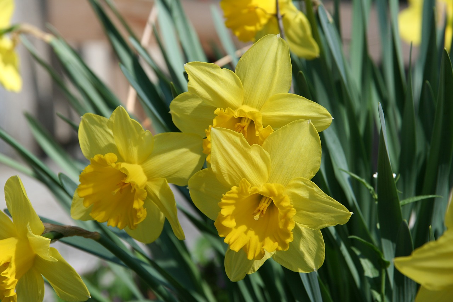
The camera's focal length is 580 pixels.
Query: In this picture, how far from the camera is the flower center at pixel [258, 224]?
Result: Approx. 32.2 centimetres.
Query: The overlapping petal at pixel [264, 71] — depth?
Result: Approx. 32.1 centimetres.
Query: Give the depth of point [184, 120] relative to the camera.
Result: Approx. 32.8 centimetres.
Query: Give me the range from the camera to point [267, 140].
Result: Approx. 30.6 centimetres.
Query: From the camera's point of view, is point [263, 25] more than 29 centimetres away?
Result: Yes.
